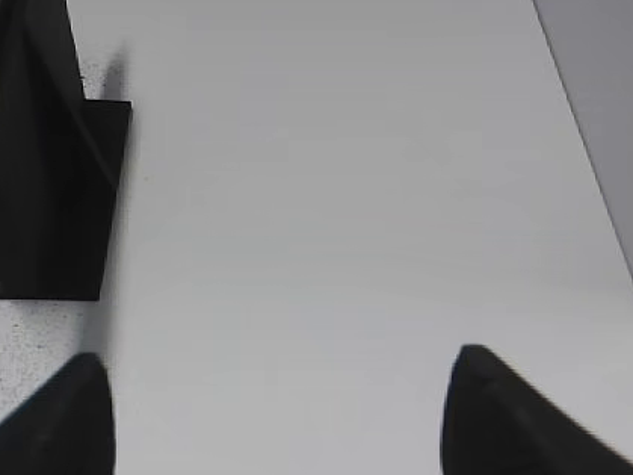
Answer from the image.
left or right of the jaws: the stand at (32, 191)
Left.
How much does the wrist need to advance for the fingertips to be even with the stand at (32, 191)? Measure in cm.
25.8 cm.
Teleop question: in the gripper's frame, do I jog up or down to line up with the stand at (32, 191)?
Down.
